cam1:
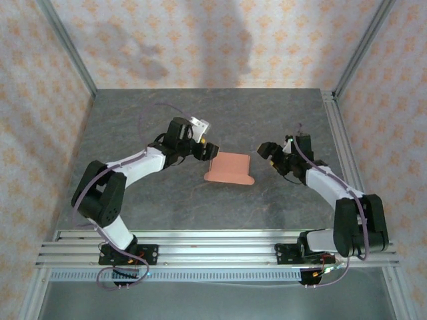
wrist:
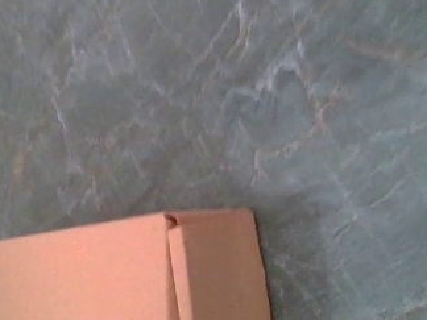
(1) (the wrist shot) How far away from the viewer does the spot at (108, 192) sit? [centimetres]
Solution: 26.0
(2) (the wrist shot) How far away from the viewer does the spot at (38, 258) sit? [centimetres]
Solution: 22.7
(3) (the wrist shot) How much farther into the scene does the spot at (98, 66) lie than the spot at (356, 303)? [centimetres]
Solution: 9.2
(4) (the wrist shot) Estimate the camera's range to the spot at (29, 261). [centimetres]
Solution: 23.3
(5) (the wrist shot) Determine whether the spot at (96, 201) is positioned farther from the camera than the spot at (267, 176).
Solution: Yes
